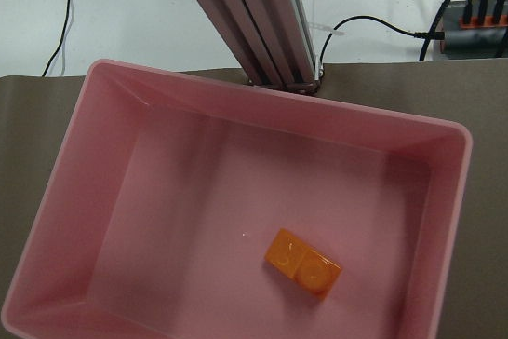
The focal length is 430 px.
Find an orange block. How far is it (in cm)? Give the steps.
Pixel: (297, 259)
Edge pixels: (292, 279), (312, 248)
Apparent size = √((312 - 292)² + (279 - 248)²) = 37 px
True size ≈ 3.1 cm
Distance from the camera = focal length · true size / apparent size = 430 · 3.1 / 37 = 36.0 cm
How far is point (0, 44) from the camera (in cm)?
71.9
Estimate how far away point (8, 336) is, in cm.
45.5
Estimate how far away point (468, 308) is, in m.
0.354
